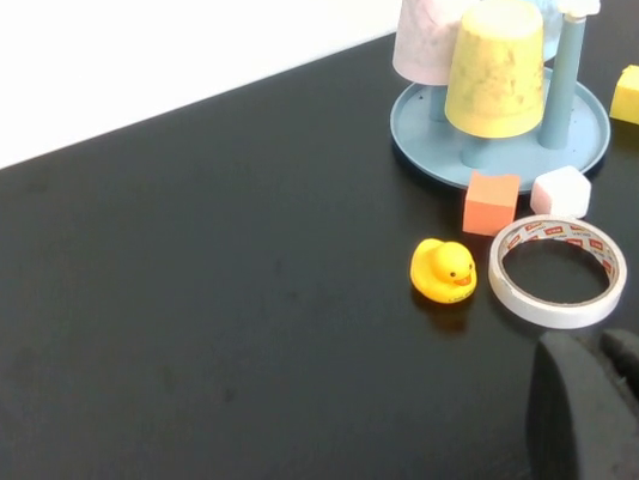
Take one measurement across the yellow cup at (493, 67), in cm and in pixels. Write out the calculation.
Real size ~ 7.2 cm
Edges: (451, 67), (542, 67)
Size in pixels = 542 - 451 = 91 px
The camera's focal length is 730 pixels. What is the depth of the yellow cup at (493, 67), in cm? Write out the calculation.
Distance = focal length * real size / size in pixels = 730 * 7.2 / 91 = 57.8 cm
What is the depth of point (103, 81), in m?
0.730
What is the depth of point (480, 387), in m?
0.506
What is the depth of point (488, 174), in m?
0.673
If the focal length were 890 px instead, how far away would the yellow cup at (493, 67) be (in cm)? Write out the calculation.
Distance = focal length * real size / size in pixels = 890 * 7.2 / 91 = 70.4 cm
